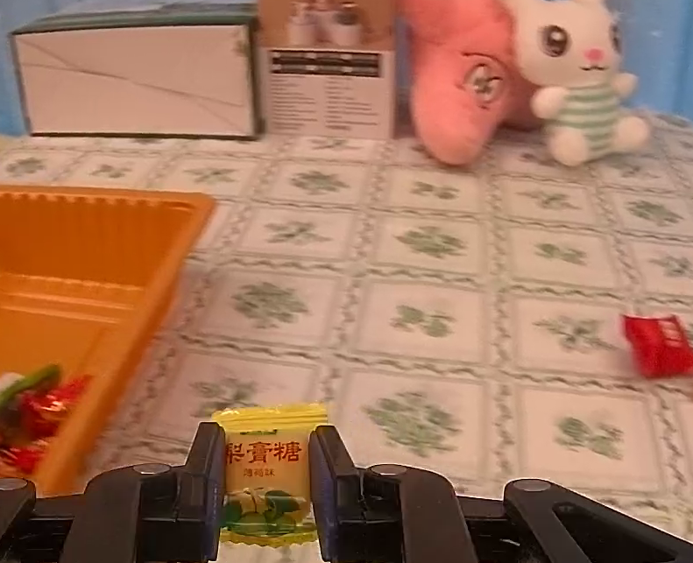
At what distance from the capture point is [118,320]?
16.29 inches

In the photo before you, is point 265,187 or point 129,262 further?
point 265,187

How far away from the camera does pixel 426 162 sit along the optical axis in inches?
23.97

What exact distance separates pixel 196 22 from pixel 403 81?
217 millimetres

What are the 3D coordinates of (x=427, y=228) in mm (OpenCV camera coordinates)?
(63, -41, 505)

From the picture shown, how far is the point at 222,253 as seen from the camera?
0.479 meters

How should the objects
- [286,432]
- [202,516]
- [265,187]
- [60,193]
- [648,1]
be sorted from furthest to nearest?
[648,1] > [265,187] > [60,193] > [286,432] > [202,516]

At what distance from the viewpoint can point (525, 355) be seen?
0.393m

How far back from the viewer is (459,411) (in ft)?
1.164

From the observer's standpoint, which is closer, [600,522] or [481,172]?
[600,522]

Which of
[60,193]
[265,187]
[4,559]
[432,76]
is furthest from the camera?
[432,76]

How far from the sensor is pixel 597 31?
553 mm

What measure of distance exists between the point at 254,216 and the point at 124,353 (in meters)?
0.243

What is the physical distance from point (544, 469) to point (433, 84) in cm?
40.3

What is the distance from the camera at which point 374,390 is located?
14.51 inches

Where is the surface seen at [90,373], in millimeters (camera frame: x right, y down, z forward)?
(-154, 56, 373)

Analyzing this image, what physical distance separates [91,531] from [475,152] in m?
0.545

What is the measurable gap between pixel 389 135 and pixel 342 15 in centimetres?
13.0

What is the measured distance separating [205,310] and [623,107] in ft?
1.986

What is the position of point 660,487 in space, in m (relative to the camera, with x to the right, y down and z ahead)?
(0.168, 0.106, 0.306)

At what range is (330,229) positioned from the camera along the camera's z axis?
1.648 feet

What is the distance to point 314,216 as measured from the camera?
52.1 cm

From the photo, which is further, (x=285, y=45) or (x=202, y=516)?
(x=285, y=45)
